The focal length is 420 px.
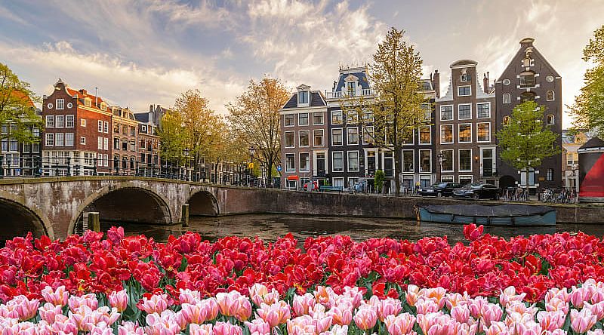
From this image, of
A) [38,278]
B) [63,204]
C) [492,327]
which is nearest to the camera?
[492,327]

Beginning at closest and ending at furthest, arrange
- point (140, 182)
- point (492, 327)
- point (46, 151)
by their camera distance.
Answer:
point (492, 327), point (140, 182), point (46, 151)

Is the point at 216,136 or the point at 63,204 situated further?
the point at 216,136

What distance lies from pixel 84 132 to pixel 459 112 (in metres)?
40.8

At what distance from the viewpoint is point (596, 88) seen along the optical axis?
24984 millimetres

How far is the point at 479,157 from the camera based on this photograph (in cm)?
3778

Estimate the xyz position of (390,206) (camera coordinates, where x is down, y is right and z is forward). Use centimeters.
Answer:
(284, 647, 3078)

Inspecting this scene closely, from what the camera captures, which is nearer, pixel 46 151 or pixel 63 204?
pixel 63 204

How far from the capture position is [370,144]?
133ft

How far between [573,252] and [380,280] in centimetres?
255

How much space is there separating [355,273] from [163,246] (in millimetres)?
2387

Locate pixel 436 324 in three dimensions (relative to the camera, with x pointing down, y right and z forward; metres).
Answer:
(0.81, 0.69, 2.17)

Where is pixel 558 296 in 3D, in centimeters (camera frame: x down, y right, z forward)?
(91, 180, 297)

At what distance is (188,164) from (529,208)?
35899 millimetres

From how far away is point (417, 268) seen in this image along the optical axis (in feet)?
12.3

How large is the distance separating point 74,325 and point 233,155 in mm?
42294

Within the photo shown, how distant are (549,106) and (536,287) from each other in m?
39.9

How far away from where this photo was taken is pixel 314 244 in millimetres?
5141

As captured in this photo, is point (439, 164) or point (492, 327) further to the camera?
point (439, 164)

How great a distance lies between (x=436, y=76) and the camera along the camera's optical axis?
42125 mm

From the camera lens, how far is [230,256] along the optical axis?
421 centimetres

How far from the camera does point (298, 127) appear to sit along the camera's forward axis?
1702 inches

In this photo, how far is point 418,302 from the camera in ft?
8.44
